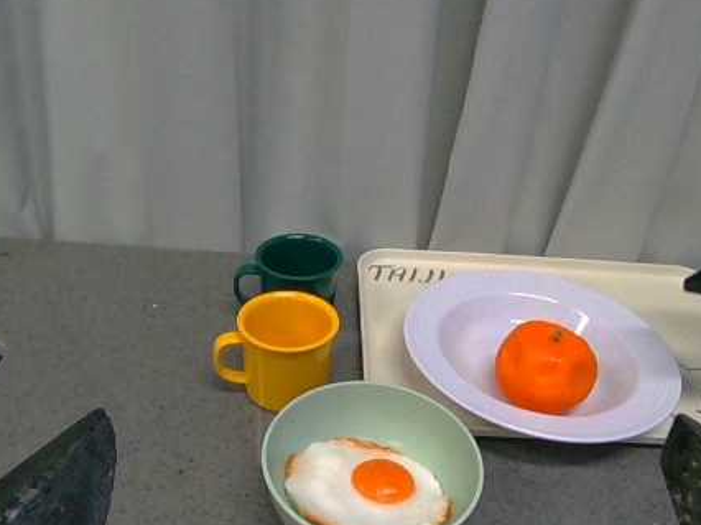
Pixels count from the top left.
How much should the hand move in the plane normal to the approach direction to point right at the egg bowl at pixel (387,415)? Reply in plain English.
It's 35 mm right and 225 mm down in the gripper's frame.
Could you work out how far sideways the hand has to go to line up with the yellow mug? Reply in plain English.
40 mm left, more or less.
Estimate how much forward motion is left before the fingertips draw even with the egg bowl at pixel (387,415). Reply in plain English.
Roughly 285 mm.
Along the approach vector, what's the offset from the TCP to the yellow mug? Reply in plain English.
Approximately 372 mm.
